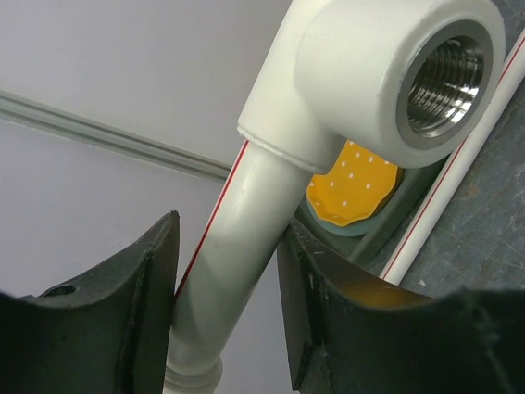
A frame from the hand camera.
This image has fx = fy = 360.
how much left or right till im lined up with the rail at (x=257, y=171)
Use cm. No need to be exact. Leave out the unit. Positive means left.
-1
